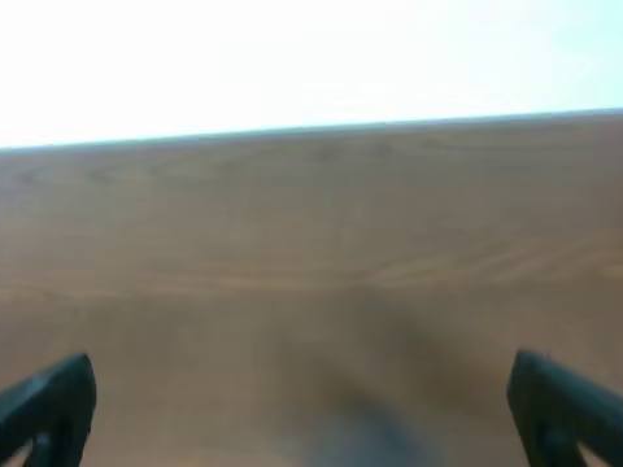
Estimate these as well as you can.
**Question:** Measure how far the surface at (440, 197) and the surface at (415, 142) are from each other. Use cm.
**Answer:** Straight line: 14.5 centimeters.

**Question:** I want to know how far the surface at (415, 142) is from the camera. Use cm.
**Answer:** 64.3 centimeters from the camera.

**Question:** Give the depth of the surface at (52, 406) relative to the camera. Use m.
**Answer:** About 0.079 meters from the camera.

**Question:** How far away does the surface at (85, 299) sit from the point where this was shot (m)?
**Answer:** The surface at (85, 299) sits about 0.435 meters away.

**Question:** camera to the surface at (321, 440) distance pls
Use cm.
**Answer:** It's roughly 31.3 centimeters from the lens.

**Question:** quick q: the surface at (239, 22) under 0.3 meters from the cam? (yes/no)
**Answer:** no

